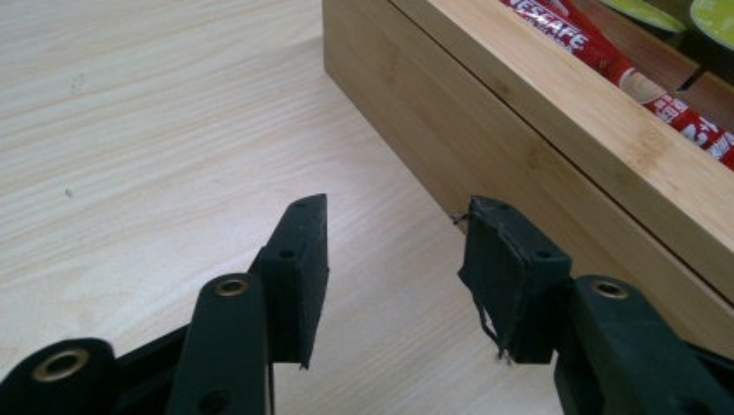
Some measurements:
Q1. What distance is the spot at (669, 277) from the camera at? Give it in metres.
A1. Around 0.102 m

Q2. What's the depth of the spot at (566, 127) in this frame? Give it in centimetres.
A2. Around 10.9 cm

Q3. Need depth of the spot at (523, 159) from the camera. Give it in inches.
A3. Around 5.1 in

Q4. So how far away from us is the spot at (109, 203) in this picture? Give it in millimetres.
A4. Around 179 mm

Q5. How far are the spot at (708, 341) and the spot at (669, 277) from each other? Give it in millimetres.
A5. Around 19 mm

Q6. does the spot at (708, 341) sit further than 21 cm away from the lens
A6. No

